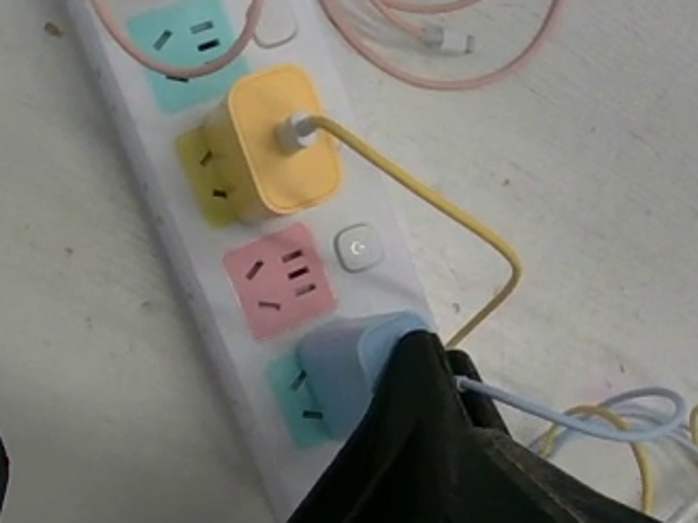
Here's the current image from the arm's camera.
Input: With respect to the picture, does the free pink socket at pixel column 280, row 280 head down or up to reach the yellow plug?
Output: Up
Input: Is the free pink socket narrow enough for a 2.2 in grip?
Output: Yes
